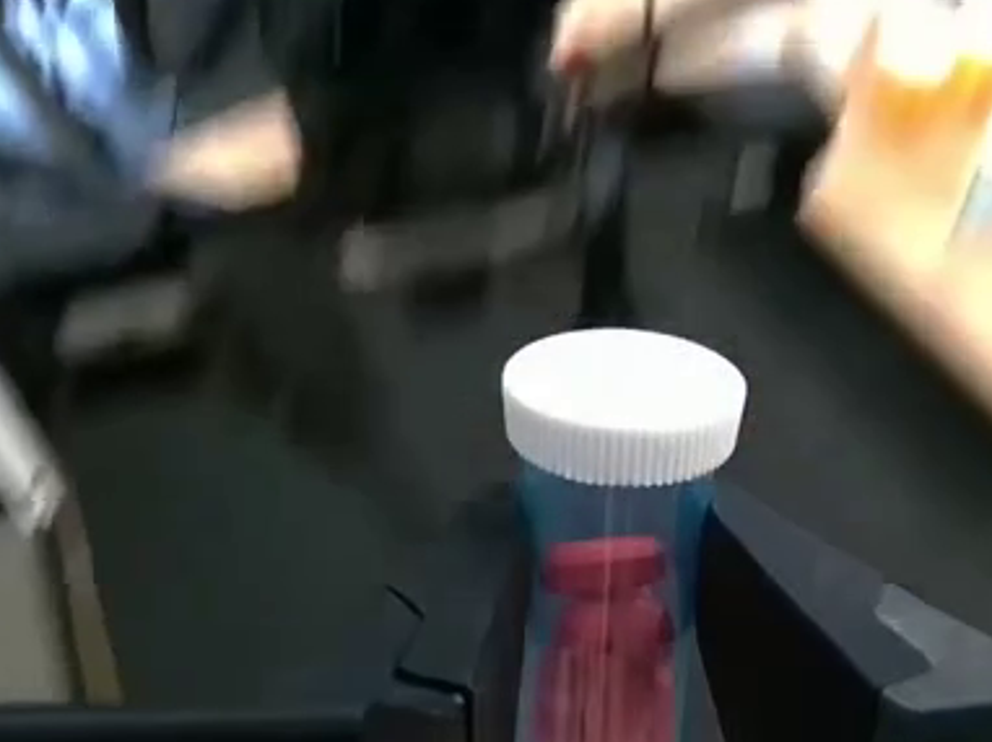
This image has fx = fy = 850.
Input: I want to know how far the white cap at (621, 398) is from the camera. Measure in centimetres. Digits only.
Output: 9
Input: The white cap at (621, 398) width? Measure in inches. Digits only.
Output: 1
